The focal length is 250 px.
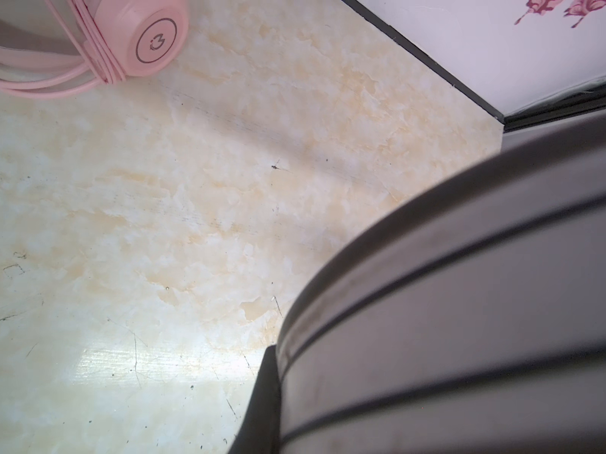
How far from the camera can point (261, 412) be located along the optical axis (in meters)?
0.069

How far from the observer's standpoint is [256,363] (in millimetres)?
368

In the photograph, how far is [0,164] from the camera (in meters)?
0.227

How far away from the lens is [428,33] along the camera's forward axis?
0.506 meters

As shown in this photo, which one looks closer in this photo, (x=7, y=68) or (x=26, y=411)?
(x=7, y=68)

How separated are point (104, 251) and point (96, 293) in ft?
0.144

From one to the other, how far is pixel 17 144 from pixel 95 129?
0.068 metres

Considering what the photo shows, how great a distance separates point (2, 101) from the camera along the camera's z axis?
0.739 feet

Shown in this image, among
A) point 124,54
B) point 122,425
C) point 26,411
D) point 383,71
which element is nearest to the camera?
point 124,54

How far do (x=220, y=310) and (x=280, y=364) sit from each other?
28.4 cm

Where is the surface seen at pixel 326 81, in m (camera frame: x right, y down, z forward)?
(0.037, -0.221, 0.407)

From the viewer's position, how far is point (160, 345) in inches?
12.02

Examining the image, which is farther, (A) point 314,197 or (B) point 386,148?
(B) point 386,148

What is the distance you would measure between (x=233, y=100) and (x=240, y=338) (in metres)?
0.307

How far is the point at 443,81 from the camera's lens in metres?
0.545

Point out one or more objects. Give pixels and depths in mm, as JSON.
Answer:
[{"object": "all-pink headset", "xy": [154, 39], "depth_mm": 237}]

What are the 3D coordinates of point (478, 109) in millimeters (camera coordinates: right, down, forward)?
(404, -255, 609)

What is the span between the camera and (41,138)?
0.792ft
